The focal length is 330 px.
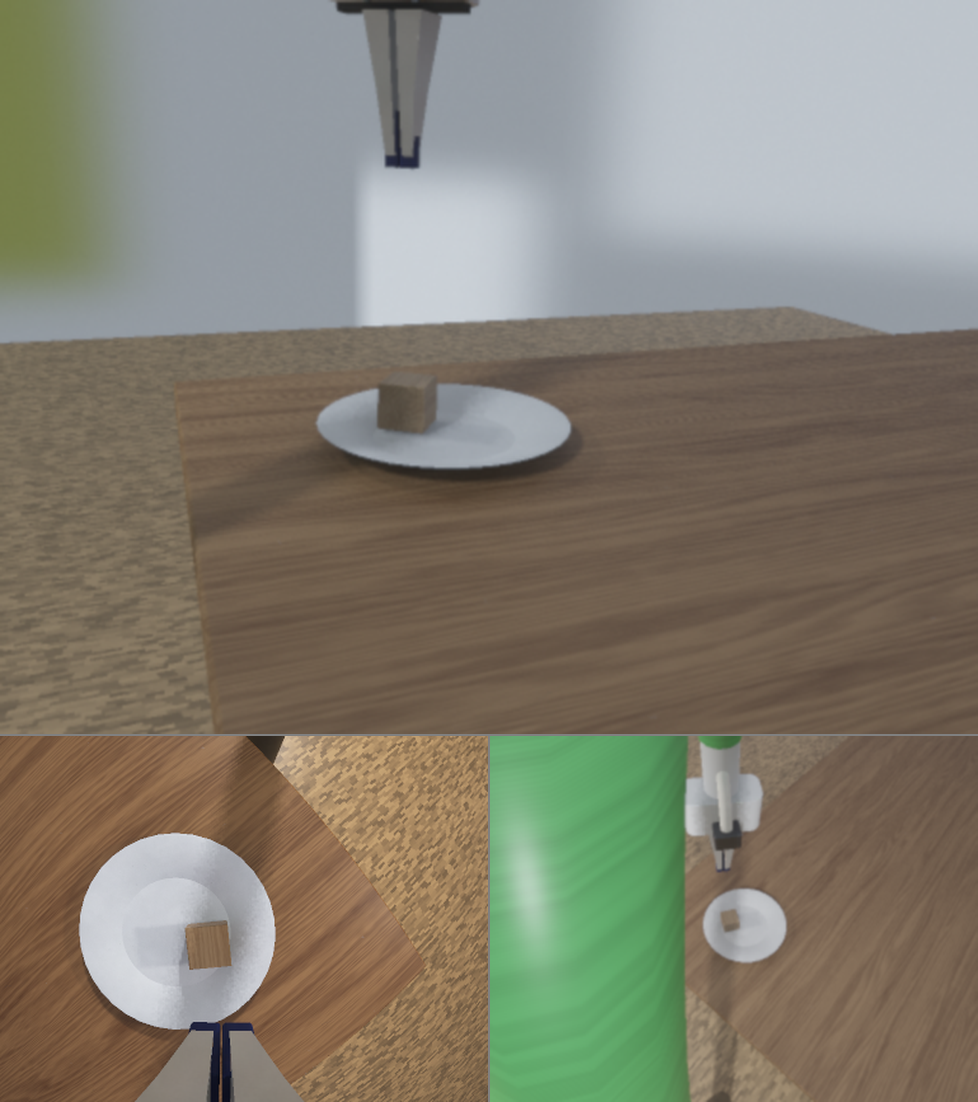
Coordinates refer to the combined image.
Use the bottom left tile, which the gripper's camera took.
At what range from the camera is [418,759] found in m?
1.249

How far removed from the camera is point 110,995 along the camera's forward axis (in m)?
0.283

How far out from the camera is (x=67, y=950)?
29.2cm

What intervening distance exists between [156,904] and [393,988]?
0.834 feet

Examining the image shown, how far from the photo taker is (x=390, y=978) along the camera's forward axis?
318mm

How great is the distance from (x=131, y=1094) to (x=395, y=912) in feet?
4.159

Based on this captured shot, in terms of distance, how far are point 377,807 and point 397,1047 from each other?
1.083 metres

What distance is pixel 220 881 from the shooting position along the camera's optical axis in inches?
11.31

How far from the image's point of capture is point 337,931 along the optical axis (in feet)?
1.013

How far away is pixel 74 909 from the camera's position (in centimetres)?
28.9

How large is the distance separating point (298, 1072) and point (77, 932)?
26.7 centimetres

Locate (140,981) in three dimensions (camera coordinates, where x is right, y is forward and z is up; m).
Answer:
(-0.096, 0.292, -0.060)

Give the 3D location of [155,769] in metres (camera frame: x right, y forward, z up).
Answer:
(-0.083, 0.283, 0.142)

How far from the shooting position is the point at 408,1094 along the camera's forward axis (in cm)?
139.6
